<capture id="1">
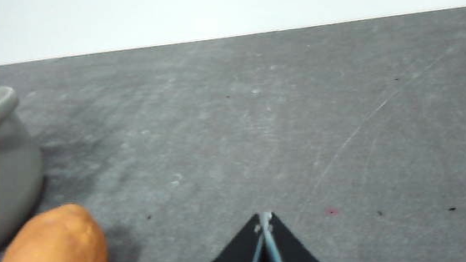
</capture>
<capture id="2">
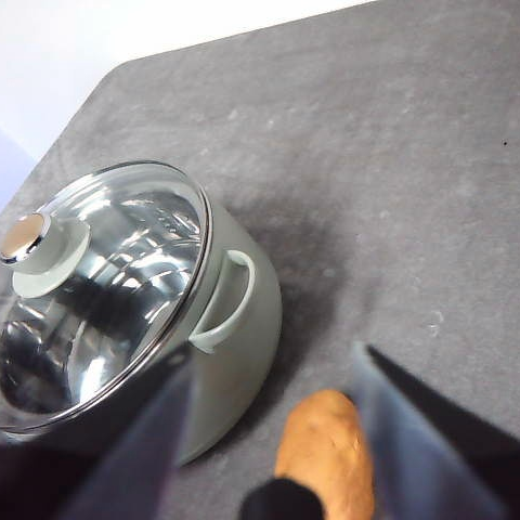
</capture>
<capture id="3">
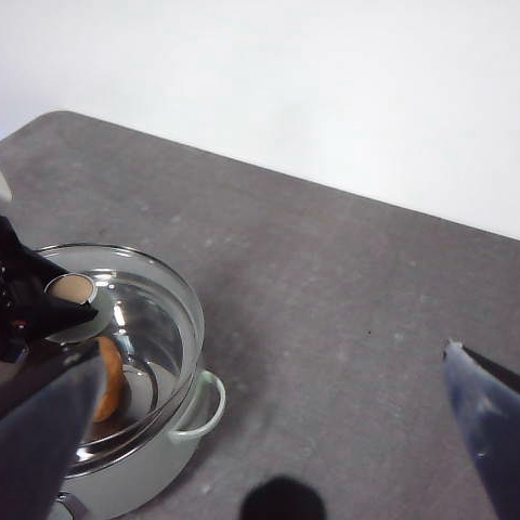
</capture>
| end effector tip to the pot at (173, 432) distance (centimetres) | 35.6 |
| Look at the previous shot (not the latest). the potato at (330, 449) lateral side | right |
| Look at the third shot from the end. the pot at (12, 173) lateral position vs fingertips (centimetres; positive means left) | 21.0 |
